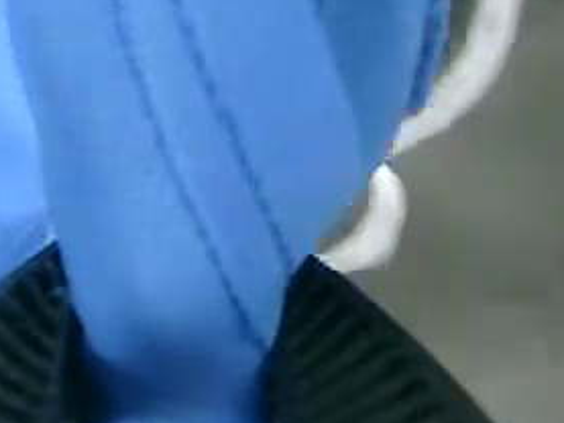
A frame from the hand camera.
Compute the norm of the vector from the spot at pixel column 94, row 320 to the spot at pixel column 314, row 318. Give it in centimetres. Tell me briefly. roughly 2.7cm
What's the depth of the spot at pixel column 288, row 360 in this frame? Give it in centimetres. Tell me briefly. Around 10.7cm.
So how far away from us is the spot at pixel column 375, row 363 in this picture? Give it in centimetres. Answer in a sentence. It's 10.5cm away.
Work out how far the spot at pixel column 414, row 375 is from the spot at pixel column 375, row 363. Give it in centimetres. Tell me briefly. Roughly 0.5cm.
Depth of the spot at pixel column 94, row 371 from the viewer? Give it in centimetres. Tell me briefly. 11.8cm.
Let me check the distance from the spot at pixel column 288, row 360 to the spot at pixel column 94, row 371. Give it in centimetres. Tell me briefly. 2.7cm
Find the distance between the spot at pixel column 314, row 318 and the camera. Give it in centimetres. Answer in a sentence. That's 11.3cm.
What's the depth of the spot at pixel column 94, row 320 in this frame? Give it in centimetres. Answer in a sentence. I'd say 11.3cm.
